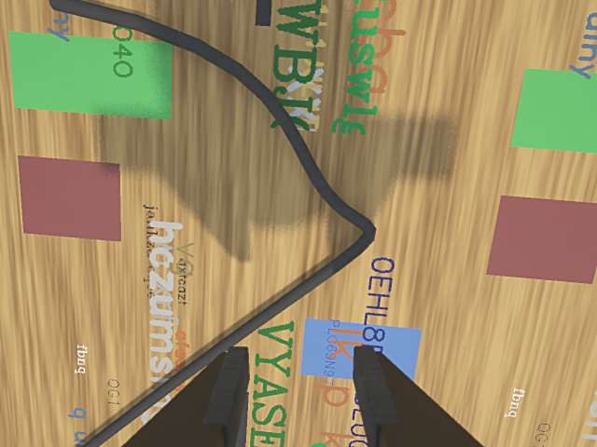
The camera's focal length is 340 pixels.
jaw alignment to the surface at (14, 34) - 106 mm left and 103 mm up.
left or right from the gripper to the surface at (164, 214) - Left.
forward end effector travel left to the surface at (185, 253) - 42 mm.
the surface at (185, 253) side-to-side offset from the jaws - 47 mm left.
